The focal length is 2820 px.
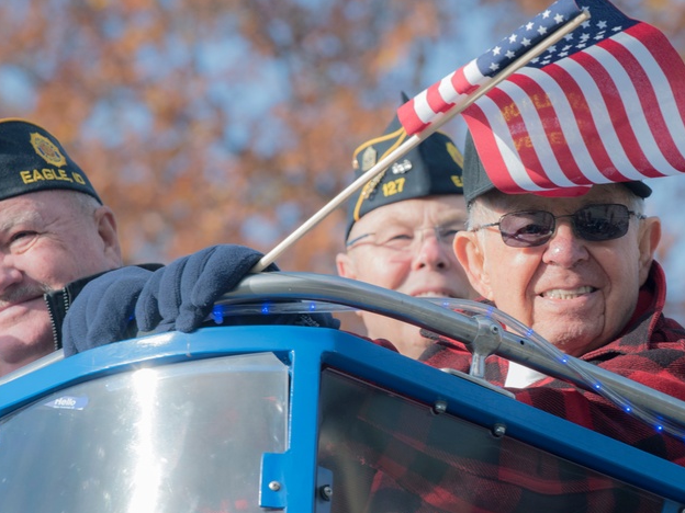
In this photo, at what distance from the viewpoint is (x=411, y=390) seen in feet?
13.6

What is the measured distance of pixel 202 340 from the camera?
4.11 m

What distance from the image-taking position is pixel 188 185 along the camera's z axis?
924 inches

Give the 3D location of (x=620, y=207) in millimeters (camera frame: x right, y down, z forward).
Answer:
(586, -103, 5927)

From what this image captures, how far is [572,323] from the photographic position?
5877mm

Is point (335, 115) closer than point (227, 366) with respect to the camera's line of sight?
No

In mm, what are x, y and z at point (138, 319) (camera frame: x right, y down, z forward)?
(-311, 96, 4313)

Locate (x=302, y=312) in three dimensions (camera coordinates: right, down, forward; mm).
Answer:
(-63, 88, 4403)

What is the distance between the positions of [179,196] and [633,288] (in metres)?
17.4

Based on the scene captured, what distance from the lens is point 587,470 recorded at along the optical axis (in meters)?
4.39

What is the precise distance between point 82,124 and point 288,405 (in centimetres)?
2038

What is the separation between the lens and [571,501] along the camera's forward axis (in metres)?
4.37

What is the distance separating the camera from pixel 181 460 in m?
4.03

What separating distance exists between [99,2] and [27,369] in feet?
68.4

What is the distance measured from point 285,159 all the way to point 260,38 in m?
2.50

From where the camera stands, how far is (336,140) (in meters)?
22.9

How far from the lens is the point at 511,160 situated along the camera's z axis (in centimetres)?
580

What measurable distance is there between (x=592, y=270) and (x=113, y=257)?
2.40 m

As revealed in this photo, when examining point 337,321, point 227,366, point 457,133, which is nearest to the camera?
point 227,366

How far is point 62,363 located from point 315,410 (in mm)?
533

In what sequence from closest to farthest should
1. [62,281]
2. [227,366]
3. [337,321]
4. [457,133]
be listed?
[227,366], [337,321], [62,281], [457,133]

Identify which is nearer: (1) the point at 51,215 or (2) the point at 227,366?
(2) the point at 227,366

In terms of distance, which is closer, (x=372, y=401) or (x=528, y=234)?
(x=372, y=401)
